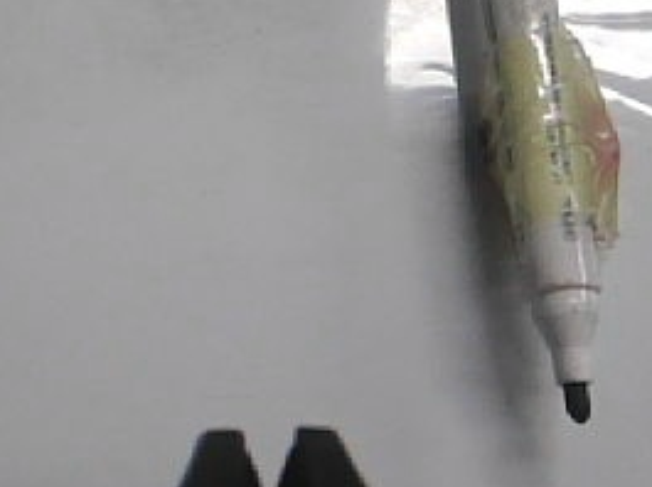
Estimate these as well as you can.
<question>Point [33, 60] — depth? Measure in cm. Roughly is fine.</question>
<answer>28 centimeters</answer>
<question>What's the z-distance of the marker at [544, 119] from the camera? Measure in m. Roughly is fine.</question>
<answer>0.25 meters</answer>
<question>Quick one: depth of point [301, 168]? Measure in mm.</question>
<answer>276 millimeters</answer>
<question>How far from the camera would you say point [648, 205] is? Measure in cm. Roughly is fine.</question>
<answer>28 centimeters</answer>
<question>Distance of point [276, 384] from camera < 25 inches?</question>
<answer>Yes</answer>
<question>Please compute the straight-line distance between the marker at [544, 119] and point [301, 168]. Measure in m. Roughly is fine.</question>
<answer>0.06 meters</answer>
